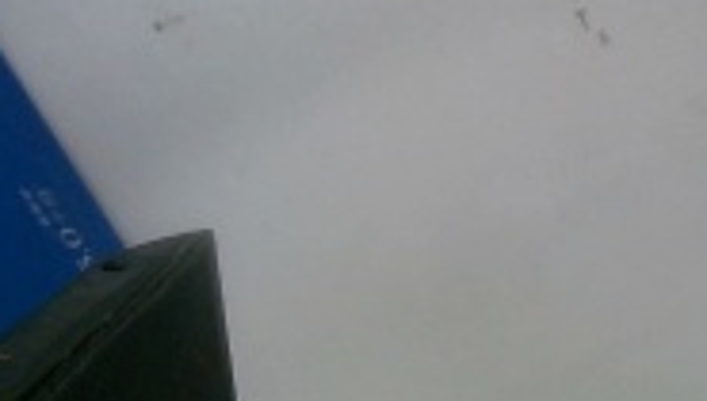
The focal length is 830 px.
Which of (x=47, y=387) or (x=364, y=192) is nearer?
(x=47, y=387)

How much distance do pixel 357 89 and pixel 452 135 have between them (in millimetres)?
37

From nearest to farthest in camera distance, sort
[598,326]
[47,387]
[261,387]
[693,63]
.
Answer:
[47,387], [693,63], [598,326], [261,387]

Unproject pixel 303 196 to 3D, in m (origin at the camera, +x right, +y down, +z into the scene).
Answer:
(-0.016, -0.001, 0.305)

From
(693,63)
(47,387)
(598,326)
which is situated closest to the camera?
(47,387)

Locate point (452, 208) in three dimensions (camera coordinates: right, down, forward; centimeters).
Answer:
(3.6, 0.3, 29.7)

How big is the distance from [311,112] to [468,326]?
96 mm

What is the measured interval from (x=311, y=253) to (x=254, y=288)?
0.025m

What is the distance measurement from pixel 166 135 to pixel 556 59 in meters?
0.138

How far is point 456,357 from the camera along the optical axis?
1.013ft

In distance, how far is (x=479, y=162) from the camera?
0.960ft

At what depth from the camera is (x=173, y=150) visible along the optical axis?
1.010 feet

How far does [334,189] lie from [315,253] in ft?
0.082

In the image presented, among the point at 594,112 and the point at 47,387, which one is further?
the point at 594,112

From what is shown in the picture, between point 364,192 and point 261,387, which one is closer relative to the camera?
point 364,192

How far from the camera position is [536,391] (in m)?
0.307

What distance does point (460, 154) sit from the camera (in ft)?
0.962

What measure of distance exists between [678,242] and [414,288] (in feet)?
0.322

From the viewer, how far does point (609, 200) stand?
0.288 metres

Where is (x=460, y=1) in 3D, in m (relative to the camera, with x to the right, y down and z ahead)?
(0.037, -0.068, 0.282)

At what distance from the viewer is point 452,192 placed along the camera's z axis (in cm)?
29.6

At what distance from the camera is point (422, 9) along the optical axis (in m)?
0.285

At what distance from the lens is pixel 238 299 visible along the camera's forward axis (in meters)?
0.316
